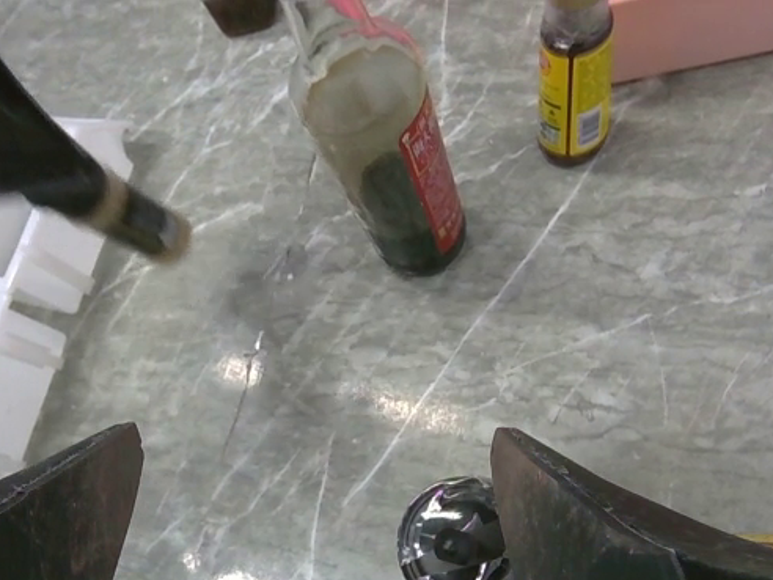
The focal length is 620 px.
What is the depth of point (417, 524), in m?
0.27
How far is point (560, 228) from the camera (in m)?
0.41
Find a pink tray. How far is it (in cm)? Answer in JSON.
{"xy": [665, 32], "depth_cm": 37.1}
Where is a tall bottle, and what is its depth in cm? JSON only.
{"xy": [359, 76], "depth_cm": 26.7}
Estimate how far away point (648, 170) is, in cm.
40.0
